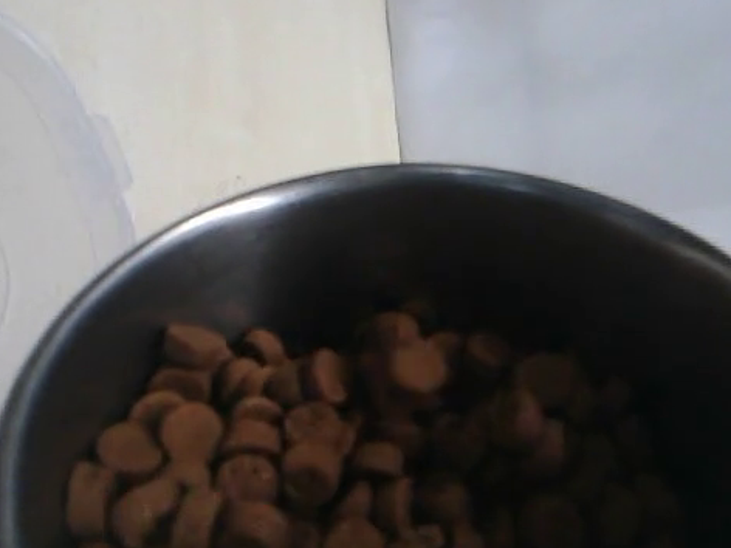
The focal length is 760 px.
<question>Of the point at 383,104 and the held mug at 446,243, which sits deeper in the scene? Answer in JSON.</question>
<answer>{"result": "point at 383,104"}</answer>
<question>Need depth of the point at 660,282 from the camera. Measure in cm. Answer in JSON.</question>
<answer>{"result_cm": 9.9}</answer>
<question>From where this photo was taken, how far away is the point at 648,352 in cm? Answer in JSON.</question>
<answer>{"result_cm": 10.5}</answer>
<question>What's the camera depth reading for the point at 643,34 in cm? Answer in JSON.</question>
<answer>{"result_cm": 42.6}</answer>
